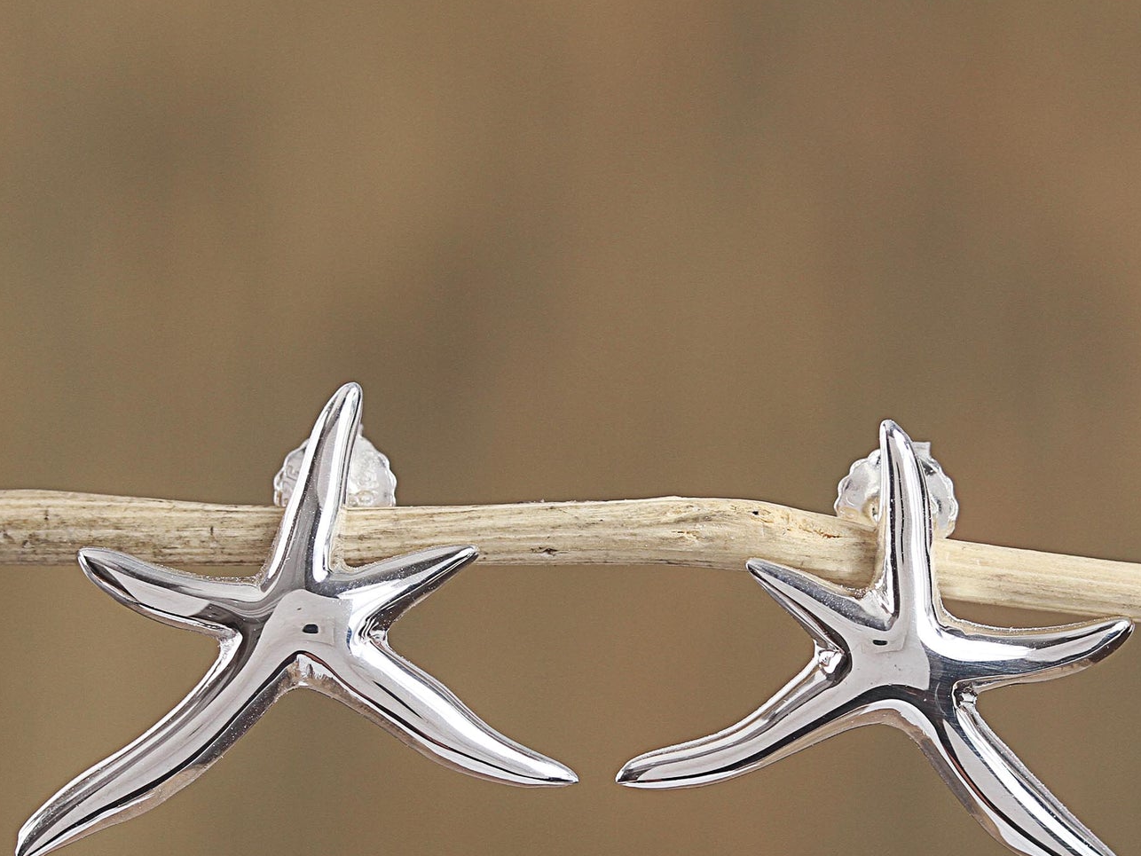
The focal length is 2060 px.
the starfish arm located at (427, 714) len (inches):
0.5
